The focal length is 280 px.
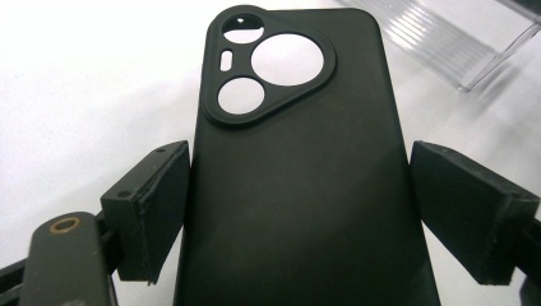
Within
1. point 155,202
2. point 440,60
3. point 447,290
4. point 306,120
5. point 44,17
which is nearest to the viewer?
point 155,202

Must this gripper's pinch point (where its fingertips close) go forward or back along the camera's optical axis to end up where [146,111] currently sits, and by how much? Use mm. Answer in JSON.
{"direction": "forward", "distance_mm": 78}

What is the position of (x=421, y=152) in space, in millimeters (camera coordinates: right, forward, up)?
(46, 83, 0)

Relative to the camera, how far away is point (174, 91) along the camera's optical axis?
0.663 ft

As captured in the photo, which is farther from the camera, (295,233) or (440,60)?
(440,60)

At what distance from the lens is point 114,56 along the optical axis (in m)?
0.210

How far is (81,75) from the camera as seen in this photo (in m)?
0.196

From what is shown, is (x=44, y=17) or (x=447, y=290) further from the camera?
(x=44, y=17)

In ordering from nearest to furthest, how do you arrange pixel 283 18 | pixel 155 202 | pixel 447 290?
pixel 155 202
pixel 283 18
pixel 447 290

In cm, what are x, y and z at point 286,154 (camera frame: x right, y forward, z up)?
(0.5, 8.8, -0.1)

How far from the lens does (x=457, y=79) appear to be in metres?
0.258

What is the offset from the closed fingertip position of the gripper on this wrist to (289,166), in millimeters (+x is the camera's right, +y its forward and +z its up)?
(-4, -26, -2)

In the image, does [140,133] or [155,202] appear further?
[140,133]

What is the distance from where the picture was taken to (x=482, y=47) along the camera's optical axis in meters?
0.293

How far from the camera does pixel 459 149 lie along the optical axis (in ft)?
0.709

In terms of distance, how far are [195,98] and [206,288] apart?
15.4 cm

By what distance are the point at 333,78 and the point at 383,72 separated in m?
0.019

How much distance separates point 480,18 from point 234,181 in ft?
1.284

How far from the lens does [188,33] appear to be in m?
0.236

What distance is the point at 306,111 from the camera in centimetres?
9.4

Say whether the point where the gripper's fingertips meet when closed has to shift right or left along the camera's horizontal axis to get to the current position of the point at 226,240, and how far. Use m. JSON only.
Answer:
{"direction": "left", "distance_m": 0.022}

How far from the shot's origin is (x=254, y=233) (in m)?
0.078

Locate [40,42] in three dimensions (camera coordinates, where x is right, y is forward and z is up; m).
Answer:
(-0.172, 0.206, 0.083)

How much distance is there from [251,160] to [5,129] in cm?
17.5

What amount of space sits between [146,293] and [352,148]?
0.120 meters

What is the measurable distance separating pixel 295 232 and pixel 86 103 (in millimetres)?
178

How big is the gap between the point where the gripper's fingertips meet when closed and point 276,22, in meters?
0.056
